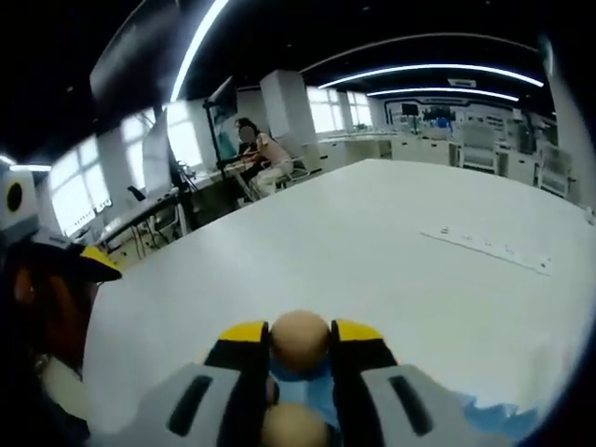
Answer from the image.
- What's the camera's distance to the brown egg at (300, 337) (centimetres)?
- Depth: 9.5 centimetres.
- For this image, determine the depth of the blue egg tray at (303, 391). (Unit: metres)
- 0.087 metres or so.
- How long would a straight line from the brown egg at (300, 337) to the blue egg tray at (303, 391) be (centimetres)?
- roughly 3.9 centimetres
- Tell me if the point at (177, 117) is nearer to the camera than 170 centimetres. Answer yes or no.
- no
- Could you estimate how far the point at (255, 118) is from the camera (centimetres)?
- Approximately 411.7 centimetres.
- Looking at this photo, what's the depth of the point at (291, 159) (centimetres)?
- About 208.7 centimetres from the camera.
